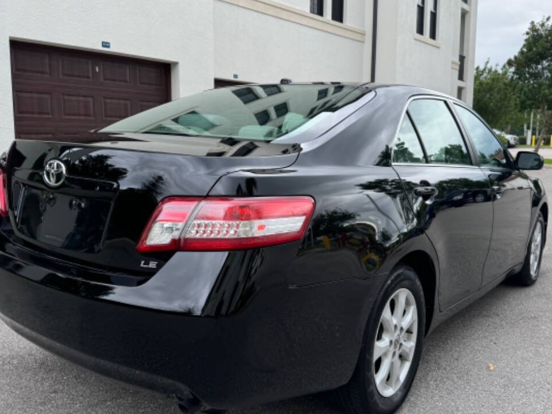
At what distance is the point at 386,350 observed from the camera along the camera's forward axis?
2.50 metres

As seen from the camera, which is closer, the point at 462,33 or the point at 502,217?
the point at 502,217

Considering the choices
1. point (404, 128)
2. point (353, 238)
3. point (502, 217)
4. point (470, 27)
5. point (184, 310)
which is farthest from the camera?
point (470, 27)

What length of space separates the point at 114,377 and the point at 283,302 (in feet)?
2.20

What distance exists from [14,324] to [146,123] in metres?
1.17

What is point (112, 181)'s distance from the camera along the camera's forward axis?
2.01 m

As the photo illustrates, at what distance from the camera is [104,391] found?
8.95ft

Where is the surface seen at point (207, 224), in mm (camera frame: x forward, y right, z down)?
(1846, -226, 58)

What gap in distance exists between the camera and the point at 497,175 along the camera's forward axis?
3776 mm

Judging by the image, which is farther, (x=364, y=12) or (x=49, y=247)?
(x=364, y=12)

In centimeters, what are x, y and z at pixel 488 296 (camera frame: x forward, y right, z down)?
(458, 173, 73)

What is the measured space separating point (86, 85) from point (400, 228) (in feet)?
23.1

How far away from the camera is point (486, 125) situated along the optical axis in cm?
412

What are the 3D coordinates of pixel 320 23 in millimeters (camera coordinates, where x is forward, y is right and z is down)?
(14025, 1117, -4552)

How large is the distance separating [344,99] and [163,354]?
1526 mm

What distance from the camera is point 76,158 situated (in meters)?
2.13

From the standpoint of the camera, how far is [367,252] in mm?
2231

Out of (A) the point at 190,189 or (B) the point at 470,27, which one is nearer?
(A) the point at 190,189

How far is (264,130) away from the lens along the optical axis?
2494mm

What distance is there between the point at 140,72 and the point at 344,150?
7.47m

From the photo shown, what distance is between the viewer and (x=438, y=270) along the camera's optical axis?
2.83 meters

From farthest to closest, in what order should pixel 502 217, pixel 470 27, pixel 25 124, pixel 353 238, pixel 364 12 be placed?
pixel 470 27
pixel 364 12
pixel 25 124
pixel 502 217
pixel 353 238

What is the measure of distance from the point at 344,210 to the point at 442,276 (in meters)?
1.00
